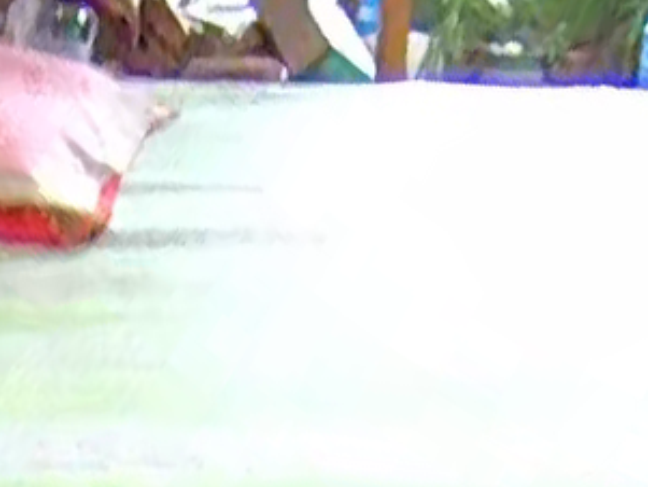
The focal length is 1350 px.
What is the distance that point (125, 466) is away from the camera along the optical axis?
81.1 cm

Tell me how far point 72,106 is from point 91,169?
0.352 ft

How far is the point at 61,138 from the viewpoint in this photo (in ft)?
4.902

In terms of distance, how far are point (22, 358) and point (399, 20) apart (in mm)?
1817

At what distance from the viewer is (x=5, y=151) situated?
1.377 m

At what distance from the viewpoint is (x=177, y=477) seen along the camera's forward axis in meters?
0.793

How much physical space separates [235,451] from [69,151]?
41.7 centimetres

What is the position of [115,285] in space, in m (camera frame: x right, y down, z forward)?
(-0.192, 0.039, 1.232)

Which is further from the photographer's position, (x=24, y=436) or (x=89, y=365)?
(x=89, y=365)

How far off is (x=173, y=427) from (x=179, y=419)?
0.078ft

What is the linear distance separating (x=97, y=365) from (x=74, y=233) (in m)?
0.295

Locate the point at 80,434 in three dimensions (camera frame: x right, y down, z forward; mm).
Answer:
(-154, 121, 846)

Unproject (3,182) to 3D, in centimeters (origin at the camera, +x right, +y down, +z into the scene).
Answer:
(-33.3, -6.4, 137.6)

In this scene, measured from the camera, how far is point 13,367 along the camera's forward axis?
99.3 cm

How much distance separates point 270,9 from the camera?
9.664ft

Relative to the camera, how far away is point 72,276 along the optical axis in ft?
4.032

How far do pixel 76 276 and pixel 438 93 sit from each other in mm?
1136

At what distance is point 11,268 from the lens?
4.042 feet

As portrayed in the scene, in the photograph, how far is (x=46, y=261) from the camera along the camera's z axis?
122.9 cm
